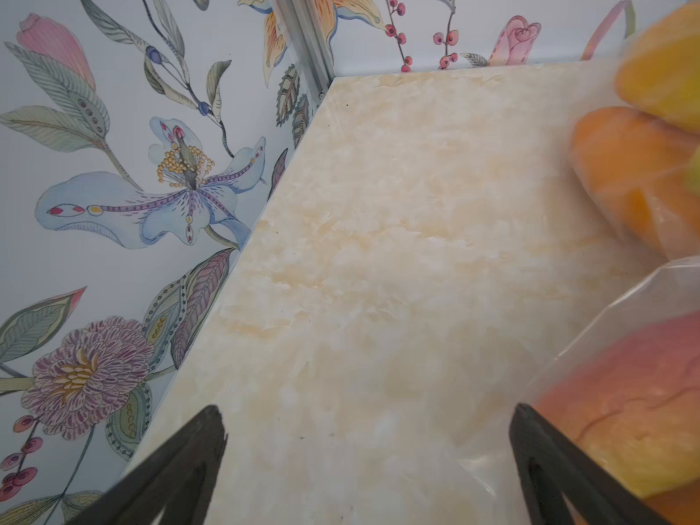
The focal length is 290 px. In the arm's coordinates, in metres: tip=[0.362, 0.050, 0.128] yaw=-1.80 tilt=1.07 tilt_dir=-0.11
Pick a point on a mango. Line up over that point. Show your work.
Mango: pixel (679, 390)
Where the gripper would land: (409, 442)
Error right in the image ≈ 0.119 m
Error up in the image ≈ 0.012 m
Image right, in the arm's axes = (cos(yaw), sin(yaw)) = (cos(-1.80), sin(-1.80)) = (-0.227, -0.974)
Image up, in the arm's axes = (-sin(yaw), cos(yaw)) = (0.974, -0.227)
Move = error right · image right + error up · image up = 0.119 · (-0.227, -0.974) + 0.012 · (0.974, -0.227) = (-0.015, -0.119) m
New position = tip + move = (0.362, 0.050) + (-0.015, -0.119) = (0.347, -0.069) m
Distance to move = √((-0.015)² + (-0.119)²) = 0.120 m
Lined up before moving (within 0.02 m)? 0.120 ≥ 0.02, so no
